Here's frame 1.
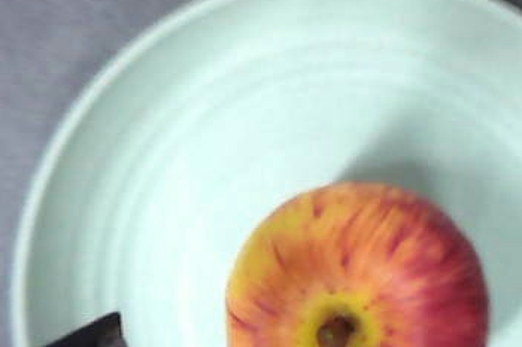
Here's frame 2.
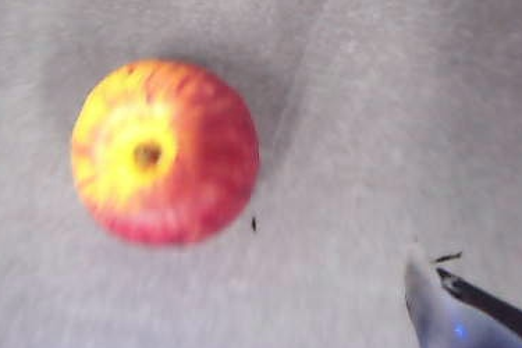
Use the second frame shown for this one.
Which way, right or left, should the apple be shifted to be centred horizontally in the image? right
